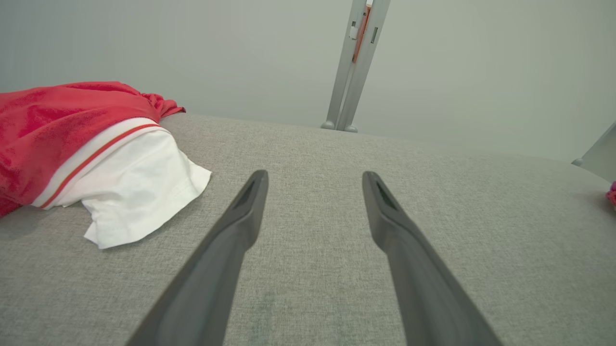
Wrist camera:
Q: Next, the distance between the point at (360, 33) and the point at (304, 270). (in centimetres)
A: 57.2 cm or so.
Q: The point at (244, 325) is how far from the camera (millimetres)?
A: Estimated at 141 mm.
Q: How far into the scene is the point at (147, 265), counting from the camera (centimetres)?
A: Looks like 15.8 cm.
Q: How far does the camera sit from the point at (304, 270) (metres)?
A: About 0.173 m from the camera.
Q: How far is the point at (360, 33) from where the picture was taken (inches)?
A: About 22.2 in.
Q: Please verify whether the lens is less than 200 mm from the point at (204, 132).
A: no
